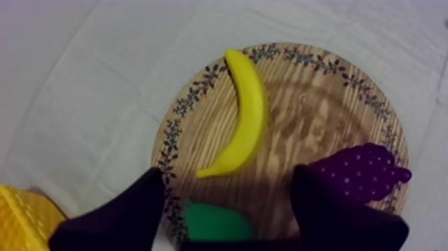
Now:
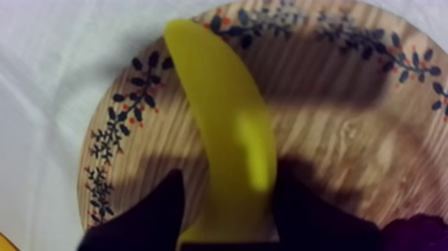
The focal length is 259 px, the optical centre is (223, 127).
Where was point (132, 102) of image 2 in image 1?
[202, 85]
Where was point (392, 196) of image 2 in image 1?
[333, 134]
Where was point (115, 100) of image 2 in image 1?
[194, 84]
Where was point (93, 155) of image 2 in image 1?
[174, 112]
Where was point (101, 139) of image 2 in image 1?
[182, 103]
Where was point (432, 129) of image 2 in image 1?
[347, 95]
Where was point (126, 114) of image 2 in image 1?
[198, 91]
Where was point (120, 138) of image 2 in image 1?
[193, 103]
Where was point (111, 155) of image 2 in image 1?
[185, 112]
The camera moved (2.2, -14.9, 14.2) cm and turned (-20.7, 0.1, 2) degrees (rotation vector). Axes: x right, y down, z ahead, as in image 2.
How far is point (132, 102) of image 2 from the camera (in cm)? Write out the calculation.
Same point in image 1: (202, 85)
Lens distortion: too large to triangulate
Depth: about 14.4 cm
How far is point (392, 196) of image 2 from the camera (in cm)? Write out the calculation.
Same point in image 1: (333, 134)
Lens distortion: too large to triangulate
Depth: about 13.9 cm
